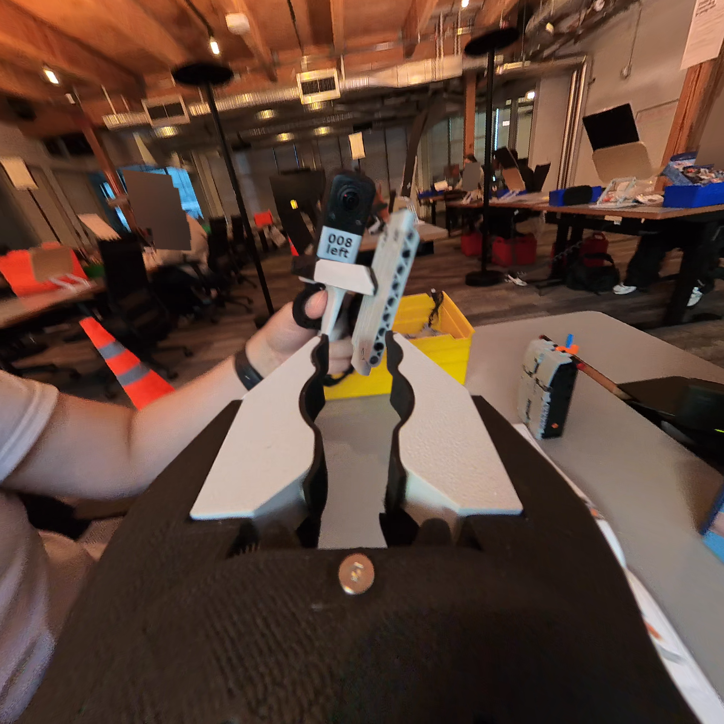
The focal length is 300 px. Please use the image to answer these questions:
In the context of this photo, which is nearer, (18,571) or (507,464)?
(507,464)

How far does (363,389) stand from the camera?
1.685 ft

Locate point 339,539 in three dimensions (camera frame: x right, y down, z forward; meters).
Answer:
(-0.023, 0.180, 0.309)

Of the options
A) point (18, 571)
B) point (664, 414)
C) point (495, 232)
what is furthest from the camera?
point (495, 232)

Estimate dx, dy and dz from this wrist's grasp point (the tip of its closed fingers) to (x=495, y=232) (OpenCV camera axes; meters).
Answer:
(1.612, -1.547, 3.506)

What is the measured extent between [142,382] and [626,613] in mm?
1599

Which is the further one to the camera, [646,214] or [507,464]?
[646,214]

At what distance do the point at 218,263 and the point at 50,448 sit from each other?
11.047ft

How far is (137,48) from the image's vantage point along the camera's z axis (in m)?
4.524

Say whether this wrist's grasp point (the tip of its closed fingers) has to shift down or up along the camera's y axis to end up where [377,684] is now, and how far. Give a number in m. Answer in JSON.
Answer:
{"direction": "down", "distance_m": 0.055}

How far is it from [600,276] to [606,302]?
0.316 metres

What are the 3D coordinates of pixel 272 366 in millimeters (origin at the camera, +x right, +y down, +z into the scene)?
(-90, 4, 305)

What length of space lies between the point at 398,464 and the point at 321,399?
1.74 inches

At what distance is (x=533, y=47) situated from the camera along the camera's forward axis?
4.837 m

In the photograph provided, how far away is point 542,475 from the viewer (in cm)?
7.1

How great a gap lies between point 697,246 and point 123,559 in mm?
2621

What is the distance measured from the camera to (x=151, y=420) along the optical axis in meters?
0.370

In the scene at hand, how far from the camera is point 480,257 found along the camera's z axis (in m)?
4.233

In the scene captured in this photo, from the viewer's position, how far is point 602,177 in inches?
79.75

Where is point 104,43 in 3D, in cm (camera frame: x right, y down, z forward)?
(-365.2, -452.4, 431.0)

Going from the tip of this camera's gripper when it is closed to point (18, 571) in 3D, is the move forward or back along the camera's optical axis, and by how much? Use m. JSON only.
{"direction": "forward", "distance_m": 0.106}

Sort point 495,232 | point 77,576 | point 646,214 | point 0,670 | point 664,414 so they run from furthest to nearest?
point 495,232 → point 646,214 → point 664,414 → point 77,576 → point 0,670

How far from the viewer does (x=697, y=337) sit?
1801 mm

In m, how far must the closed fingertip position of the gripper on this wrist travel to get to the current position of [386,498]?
0.250

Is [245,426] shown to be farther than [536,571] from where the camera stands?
Yes

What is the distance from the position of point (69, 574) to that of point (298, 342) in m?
0.334

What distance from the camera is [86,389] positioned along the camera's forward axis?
233.3 centimetres
